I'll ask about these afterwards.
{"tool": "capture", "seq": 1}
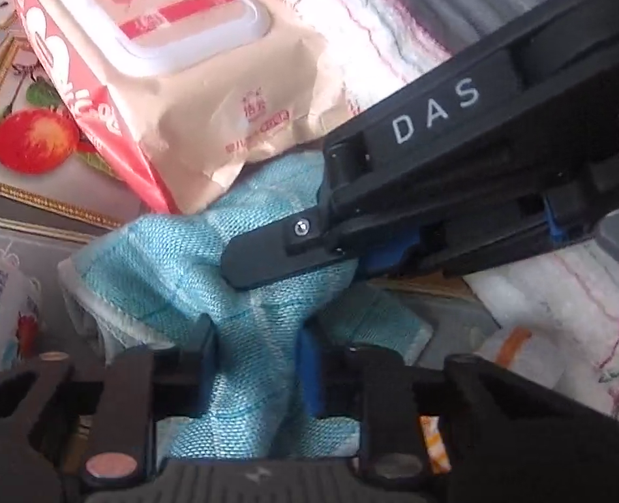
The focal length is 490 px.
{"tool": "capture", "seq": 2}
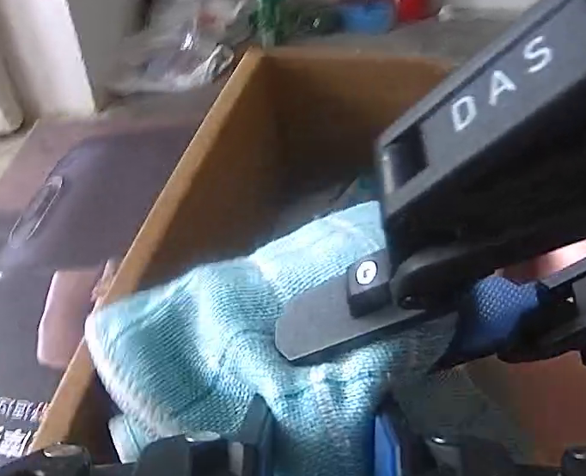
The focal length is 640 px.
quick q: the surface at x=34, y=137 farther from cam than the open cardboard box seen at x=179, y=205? yes
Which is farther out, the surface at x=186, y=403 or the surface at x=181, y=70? I think the surface at x=181, y=70.
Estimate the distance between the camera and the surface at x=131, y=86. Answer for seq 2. The surface at x=131, y=86 sits about 147.1 cm away.
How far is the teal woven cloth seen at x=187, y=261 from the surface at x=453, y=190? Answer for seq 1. I'd say 8.5 cm.
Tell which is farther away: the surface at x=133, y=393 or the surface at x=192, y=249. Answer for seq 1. The farther one is the surface at x=192, y=249.
